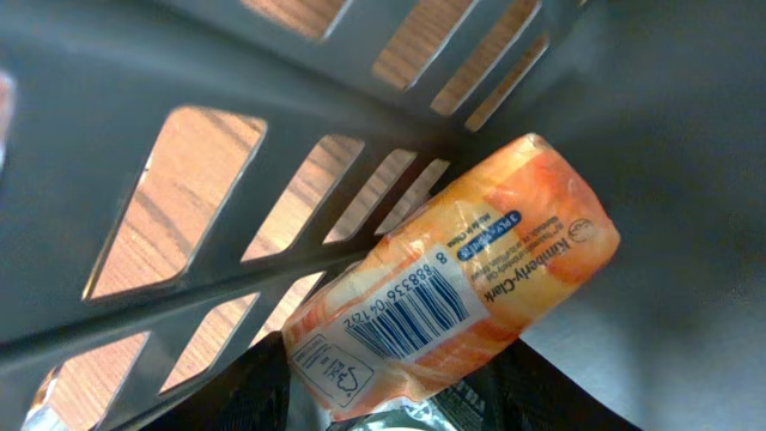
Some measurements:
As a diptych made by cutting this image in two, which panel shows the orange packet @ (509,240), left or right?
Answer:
right
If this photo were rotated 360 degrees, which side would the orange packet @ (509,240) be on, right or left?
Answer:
right
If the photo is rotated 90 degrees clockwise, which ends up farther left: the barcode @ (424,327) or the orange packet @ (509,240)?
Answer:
the barcode
